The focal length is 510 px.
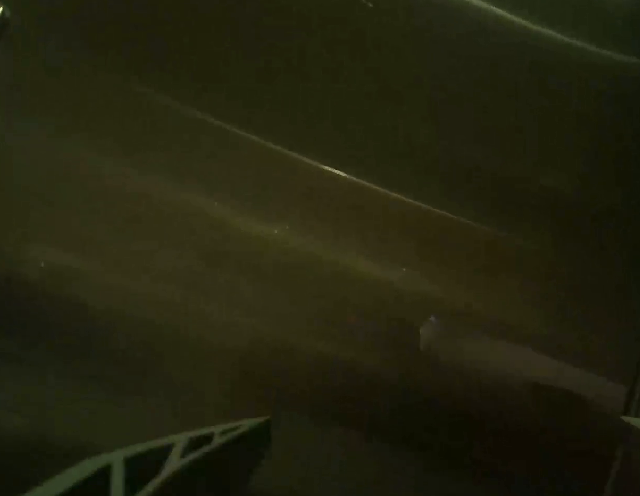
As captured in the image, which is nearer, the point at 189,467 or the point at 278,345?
the point at 189,467

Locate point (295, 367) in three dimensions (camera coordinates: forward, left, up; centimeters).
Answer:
(21.9, 1.2, -5.0)

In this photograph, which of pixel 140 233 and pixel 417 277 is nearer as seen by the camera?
pixel 417 277

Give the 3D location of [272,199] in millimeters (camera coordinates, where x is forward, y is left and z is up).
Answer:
(233, 22, 21)

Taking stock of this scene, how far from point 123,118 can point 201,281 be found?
0.08 m

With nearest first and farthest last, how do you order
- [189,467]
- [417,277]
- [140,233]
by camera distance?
[189,467], [417,277], [140,233]

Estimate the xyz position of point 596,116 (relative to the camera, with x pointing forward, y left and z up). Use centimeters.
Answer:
(21.6, -12.5, 6.3)

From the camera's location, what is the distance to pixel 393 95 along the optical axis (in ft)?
0.77

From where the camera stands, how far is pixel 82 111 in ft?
0.83

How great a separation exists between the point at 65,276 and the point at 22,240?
0.095ft

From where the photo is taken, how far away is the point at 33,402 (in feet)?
0.76

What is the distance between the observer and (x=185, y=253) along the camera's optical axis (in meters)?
0.23

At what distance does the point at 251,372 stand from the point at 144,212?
8.5cm

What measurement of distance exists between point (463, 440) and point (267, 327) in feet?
0.32

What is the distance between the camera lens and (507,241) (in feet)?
0.70

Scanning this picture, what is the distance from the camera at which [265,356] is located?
0.22 meters

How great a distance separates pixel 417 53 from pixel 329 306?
0.12m

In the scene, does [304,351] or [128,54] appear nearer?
[304,351]

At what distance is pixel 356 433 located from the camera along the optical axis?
210mm

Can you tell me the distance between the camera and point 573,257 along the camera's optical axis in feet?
0.67

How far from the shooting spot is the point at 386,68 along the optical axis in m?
0.24

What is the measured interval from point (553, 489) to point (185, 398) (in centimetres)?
16.1

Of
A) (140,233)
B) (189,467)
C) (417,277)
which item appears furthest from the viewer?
(140,233)
